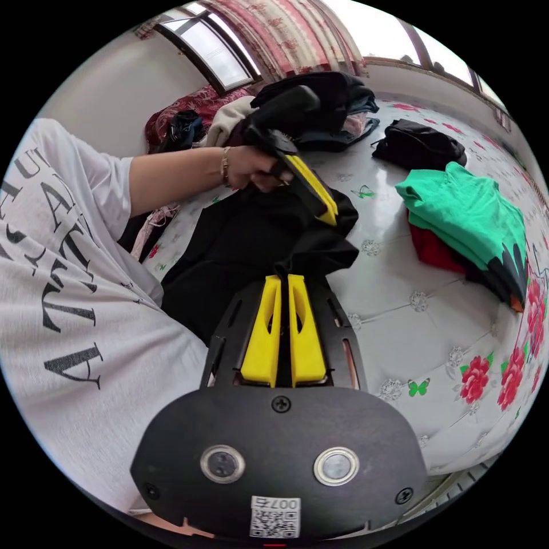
Prompt: What distance is the black shirt @ (252, 240) from the camera at?
Response: approximately 350 millimeters

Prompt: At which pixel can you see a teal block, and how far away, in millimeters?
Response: no teal block in this image

